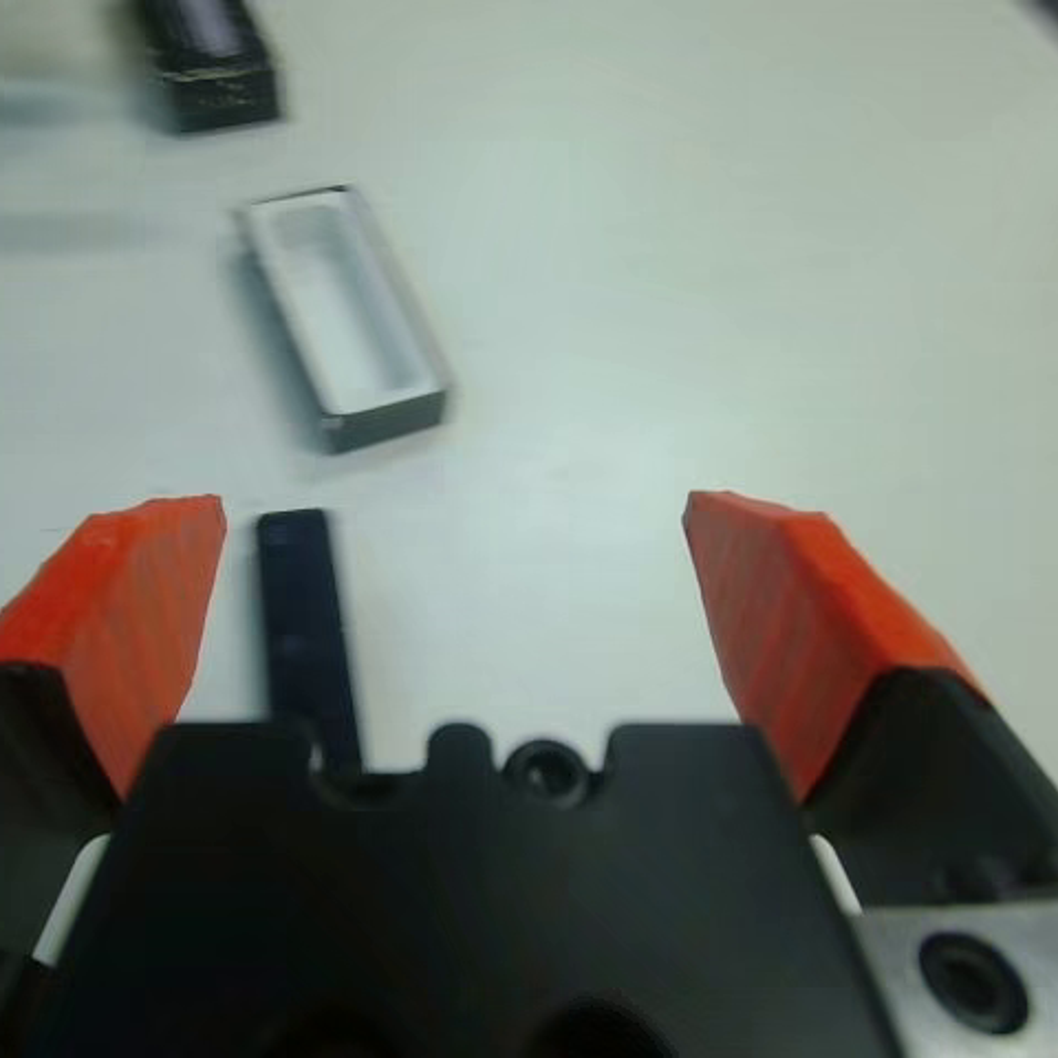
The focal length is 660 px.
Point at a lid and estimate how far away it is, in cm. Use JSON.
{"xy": [201, 65], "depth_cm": 26.8}
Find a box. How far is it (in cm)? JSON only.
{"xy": [347, 311], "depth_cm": 26.0}
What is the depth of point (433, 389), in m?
0.23
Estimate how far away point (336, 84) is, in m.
0.31
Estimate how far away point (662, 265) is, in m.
0.29
